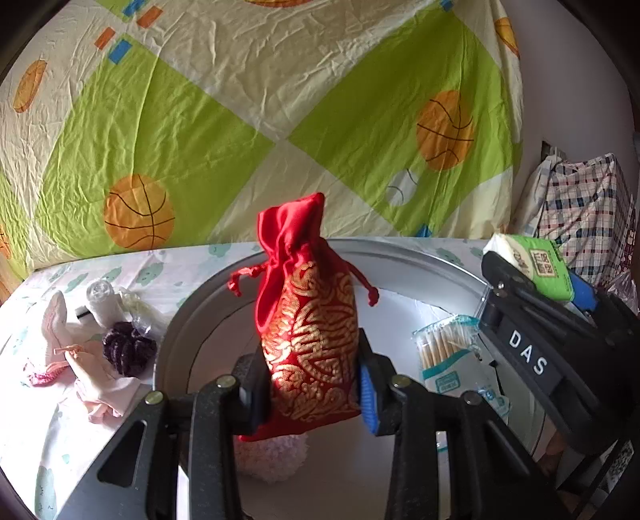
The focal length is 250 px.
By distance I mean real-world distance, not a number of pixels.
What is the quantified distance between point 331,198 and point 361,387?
1.175 feet

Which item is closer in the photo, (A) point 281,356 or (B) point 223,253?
(A) point 281,356

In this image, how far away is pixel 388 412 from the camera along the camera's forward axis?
0.066m

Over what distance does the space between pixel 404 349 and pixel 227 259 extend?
0.286 m

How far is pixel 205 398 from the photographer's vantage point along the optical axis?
0.214 ft

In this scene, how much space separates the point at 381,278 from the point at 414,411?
0.745 feet

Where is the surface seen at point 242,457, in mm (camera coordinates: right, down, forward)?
(-41, 106, 108)

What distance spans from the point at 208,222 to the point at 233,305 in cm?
21.8

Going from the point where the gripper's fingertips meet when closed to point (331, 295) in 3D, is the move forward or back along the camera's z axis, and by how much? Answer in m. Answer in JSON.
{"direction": "back", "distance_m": 0.031}

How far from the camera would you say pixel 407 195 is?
1.317 ft

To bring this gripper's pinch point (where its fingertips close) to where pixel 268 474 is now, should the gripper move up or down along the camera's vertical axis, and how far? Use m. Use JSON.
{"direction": "down", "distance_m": 0.088}

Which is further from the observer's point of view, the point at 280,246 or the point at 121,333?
the point at 121,333

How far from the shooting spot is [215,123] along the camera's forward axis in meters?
0.278

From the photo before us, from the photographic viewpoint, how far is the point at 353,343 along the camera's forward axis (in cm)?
9.5

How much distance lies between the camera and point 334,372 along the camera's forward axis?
85 millimetres

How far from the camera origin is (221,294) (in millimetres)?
204

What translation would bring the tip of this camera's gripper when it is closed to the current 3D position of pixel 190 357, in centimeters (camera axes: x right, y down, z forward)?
(-9.4, 3.0, 3.3)

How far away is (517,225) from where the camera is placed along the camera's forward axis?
0.447 m

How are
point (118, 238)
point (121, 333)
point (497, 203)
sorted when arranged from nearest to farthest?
point (121, 333), point (118, 238), point (497, 203)

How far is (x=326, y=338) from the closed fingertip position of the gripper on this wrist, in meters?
0.043

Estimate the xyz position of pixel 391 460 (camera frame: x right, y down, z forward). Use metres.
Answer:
(0.053, 0.124, 0.121)

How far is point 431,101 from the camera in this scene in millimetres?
310

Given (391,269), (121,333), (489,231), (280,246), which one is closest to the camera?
(280,246)

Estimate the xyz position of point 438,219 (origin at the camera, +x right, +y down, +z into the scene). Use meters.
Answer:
(0.251, -0.108, 0.436)

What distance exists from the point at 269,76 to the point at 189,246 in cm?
30.8

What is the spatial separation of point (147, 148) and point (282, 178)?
0.223 meters

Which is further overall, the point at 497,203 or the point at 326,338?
the point at 497,203
